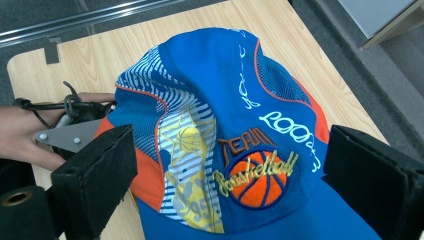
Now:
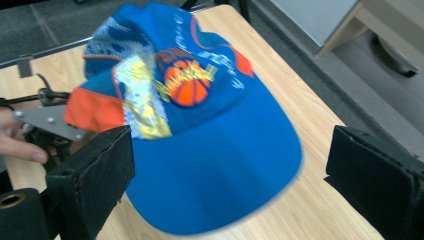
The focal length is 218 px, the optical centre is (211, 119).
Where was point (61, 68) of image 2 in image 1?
[88, 55]
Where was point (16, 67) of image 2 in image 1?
[42, 51]
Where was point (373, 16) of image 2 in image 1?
out of view
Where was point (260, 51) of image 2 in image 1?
[308, 53]
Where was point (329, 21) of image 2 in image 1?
[386, 9]
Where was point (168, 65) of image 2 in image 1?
[238, 159]
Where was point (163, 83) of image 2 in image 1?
[226, 177]
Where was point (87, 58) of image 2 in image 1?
[120, 88]
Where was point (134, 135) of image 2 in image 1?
[174, 216]
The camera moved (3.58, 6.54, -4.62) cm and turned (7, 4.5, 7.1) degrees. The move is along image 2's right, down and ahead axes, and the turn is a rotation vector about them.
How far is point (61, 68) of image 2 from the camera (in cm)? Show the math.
Same point in image 1: (88, 55)
Lens distortion: small
Corrected for the turn = (88, 55) rotated by (-7, -4.5, -7.1) degrees = (62, 98)
Disparity in y = 98 - 68 = 30 px
Pixels from centre = 98 - 119 = -21 px
Depth = (focal length * move down - pixels from centre * move ahead) / disparity = (218 * 6.54 - (-21) * (-4.62)) / 30 = (1425.72 - 97.02) / 30 = 1328.7 / 30 = 44.3 cm
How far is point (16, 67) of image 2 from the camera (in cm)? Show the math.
Same point in image 1: (42, 51)
Lens distortion: small
Corrected for the turn = (42, 51) rotated by (-7, -4.5, -7.1) degrees = (12, 99)
Disparity in y = 99 - 67 = 32 px
Pixels from centre = 99 - 119 = -20 px
Depth = (focal length * move down - pixels from centre * move ahead) / disparity = (218 * 6.54 - (-20) * (-4.62)) / 32 = (1425.72 - 92.4) / 32 = 1333.32 / 32 = 41.7 cm
